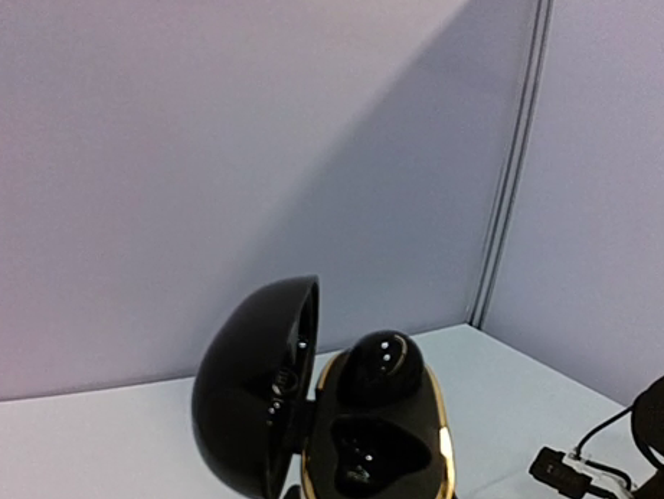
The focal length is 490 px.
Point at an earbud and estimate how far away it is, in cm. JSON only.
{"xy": [382, 368], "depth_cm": 7.7}
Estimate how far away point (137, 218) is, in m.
0.530
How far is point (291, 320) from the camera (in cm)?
7.9
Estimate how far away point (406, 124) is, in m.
0.767
